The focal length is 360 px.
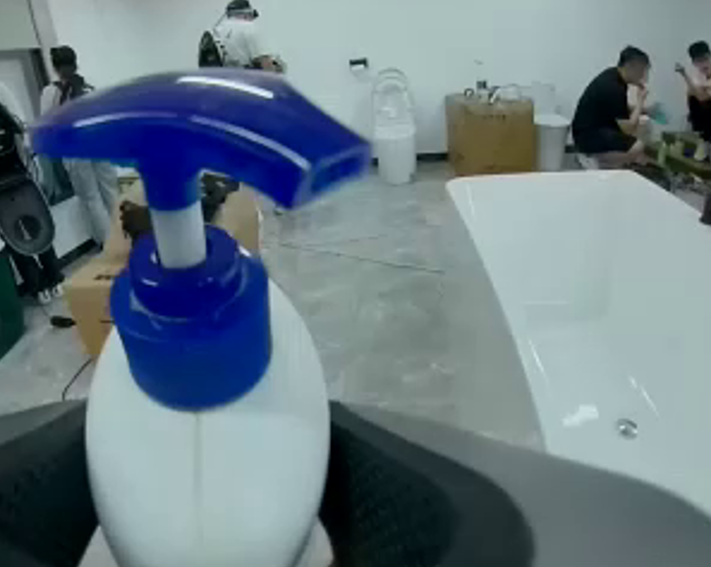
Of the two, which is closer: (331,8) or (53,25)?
(53,25)

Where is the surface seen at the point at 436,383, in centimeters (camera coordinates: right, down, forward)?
(29.6, 35.5, 136.0)

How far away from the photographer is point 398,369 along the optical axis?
4.667ft

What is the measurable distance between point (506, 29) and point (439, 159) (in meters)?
1.45

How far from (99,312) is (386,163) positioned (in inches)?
106.30

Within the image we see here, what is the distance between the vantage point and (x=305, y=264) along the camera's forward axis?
2.13m

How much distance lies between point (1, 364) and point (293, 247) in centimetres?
185.5

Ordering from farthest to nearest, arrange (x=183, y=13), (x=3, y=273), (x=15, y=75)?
(x=183, y=13)
(x=15, y=75)
(x=3, y=273)

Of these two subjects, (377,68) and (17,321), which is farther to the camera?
(377,68)

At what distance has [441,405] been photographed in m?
1.28

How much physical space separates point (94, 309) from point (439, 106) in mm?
3611

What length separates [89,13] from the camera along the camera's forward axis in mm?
2139

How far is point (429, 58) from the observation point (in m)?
3.32

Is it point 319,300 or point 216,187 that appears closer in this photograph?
point 216,187

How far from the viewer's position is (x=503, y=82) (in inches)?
134.42

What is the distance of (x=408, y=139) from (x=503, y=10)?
67.11 inches

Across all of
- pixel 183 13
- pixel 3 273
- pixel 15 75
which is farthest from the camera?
pixel 183 13

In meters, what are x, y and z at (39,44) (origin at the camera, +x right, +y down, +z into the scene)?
(-2.480, -2.007, 1.806)

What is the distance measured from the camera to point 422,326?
1.63 metres

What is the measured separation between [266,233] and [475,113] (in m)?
1.90

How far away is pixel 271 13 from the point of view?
305.3 cm

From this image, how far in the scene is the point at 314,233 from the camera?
2.50 m

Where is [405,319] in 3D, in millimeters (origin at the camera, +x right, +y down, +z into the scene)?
(220, 156, 1669)
